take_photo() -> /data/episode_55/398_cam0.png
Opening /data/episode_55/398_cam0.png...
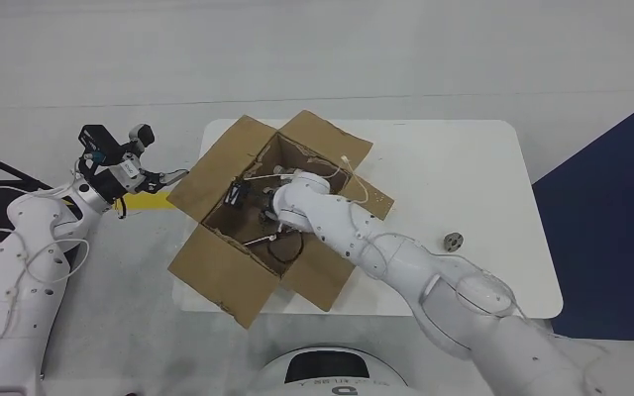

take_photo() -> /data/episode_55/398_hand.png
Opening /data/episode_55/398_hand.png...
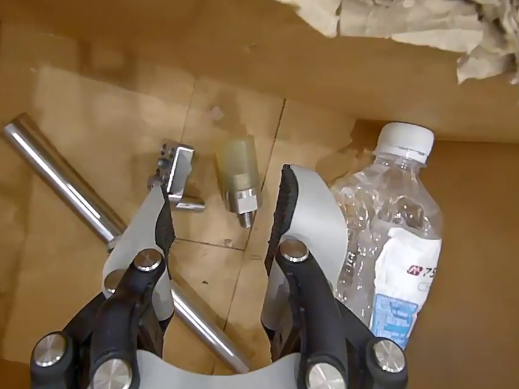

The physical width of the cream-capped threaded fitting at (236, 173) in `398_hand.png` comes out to 1.0 inches.
